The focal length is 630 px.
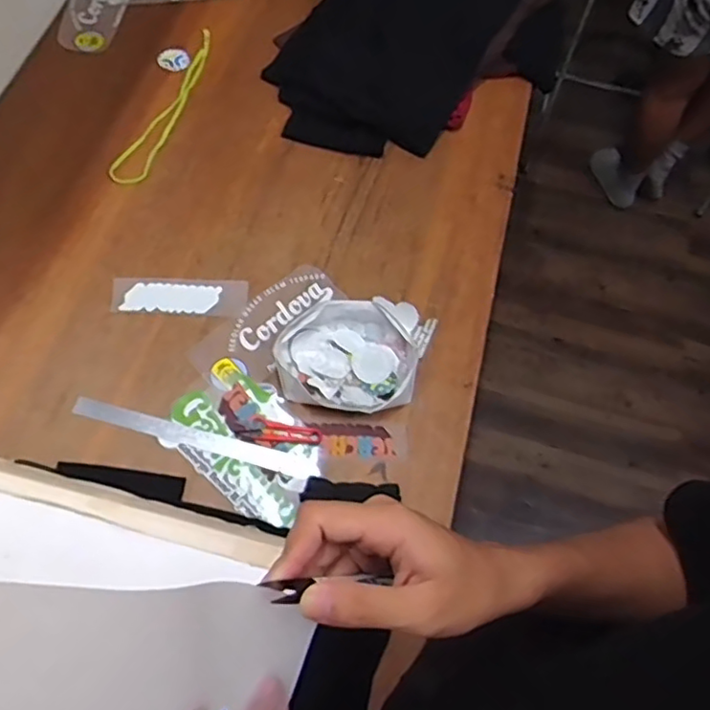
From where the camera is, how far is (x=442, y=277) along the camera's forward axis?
3.274ft

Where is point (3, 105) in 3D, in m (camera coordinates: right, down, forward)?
(-0.604, -0.428, 1.074)

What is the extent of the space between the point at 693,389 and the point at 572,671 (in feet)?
5.12

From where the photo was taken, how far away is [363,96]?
1.11 metres

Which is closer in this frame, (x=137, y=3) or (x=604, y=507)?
(x=137, y=3)

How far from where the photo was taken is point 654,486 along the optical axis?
167.7cm

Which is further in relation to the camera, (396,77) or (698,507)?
(396,77)

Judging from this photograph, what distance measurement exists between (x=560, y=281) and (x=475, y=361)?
1.18 meters

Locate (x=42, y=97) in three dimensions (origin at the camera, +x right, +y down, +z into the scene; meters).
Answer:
(-0.544, -0.449, 1.089)

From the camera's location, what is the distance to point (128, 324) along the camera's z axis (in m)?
0.92

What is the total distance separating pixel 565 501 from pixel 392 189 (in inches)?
41.04

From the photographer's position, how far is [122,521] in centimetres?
64.9

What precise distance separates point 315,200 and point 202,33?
0.45 metres

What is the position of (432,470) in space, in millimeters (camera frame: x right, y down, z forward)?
(108, 161, 873)

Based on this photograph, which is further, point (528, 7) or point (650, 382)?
point (650, 382)

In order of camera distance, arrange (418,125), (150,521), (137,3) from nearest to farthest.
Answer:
1. (150,521)
2. (418,125)
3. (137,3)

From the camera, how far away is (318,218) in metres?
1.02

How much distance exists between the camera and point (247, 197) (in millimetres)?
1036

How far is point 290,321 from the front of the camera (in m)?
0.93

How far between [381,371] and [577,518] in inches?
40.24

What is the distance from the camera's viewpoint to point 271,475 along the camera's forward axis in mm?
853

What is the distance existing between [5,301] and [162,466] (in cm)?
35.6

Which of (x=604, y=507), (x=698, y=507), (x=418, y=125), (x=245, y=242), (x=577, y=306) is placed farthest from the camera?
(x=577, y=306)
